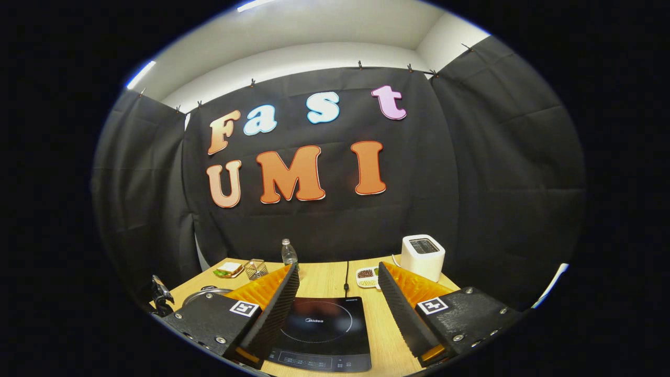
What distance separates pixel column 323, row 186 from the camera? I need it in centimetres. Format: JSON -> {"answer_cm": 84.8}
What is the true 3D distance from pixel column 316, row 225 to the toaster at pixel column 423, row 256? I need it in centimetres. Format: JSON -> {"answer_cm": 55.9}
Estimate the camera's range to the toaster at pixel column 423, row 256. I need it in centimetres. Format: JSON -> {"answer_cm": 42.5}
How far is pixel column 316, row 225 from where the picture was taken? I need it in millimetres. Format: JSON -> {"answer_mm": 850}
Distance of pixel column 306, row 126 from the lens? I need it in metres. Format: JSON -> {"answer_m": 0.864}
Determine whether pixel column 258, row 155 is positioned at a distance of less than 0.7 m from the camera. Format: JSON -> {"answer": false}
